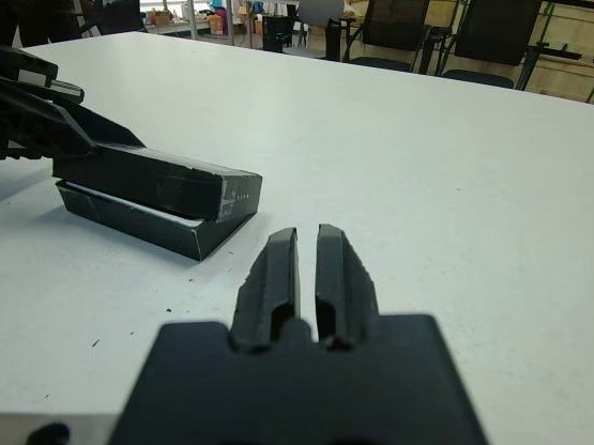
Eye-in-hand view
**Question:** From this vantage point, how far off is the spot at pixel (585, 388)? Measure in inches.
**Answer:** approx. 4.8 in

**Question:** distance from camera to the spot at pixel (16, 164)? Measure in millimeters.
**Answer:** approx. 259 mm

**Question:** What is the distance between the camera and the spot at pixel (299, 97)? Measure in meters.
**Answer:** approx. 0.428 m

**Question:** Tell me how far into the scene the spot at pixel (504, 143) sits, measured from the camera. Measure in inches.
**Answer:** approx. 13.0 in

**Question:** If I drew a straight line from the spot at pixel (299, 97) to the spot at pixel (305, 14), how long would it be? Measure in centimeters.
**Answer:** approx. 218.2 cm

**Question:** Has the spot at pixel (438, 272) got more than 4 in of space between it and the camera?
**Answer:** yes

